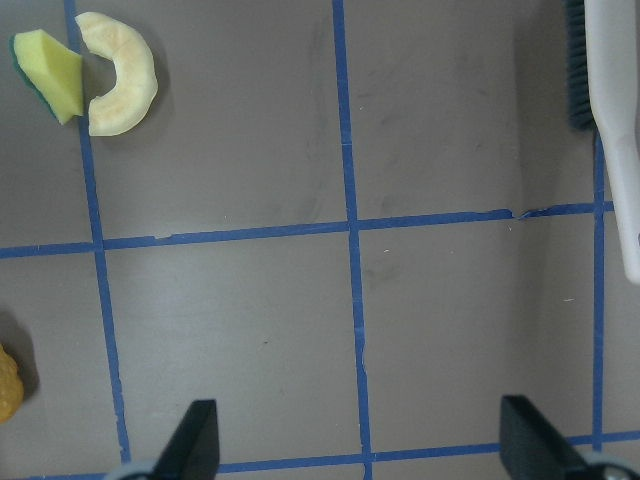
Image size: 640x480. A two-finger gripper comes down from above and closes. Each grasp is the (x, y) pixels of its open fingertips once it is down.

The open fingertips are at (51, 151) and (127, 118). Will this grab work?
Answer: No

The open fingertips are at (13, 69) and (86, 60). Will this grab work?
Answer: Yes

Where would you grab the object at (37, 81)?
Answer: [[18, 93], [94, 56]]

